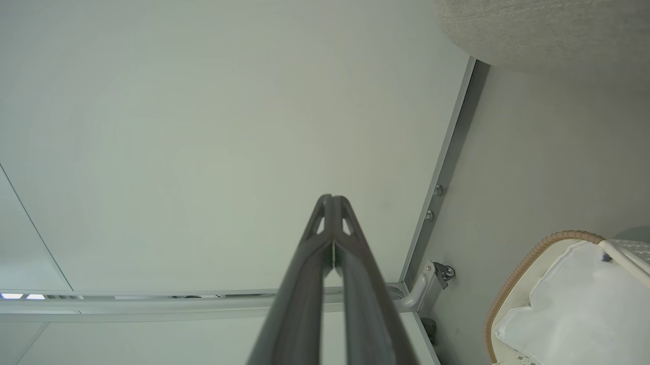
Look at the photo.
Depth-wise, the surface at <109, 131> or the surface at <184, 250>: which comes first?

The surface at <109, 131> is the nearer one.

Depth-wise, the surface at <575, 25> or the surface at <438, 154>: which comes first?

The surface at <575, 25> is the nearer one.

Depth-wise, the surface at <276, 250> or the surface at <414, 101>: which comes first?

The surface at <414, 101> is the nearer one.

Give the depth of the surface at <183, 339> relative to the camera. In inches, please.

The camera is 27.0 inches from the surface at <183, 339>.

Estimate the true distance between the surface at <184, 250> and the surface at <183, 339>. In inches, please.

I'd say 9.8 inches.

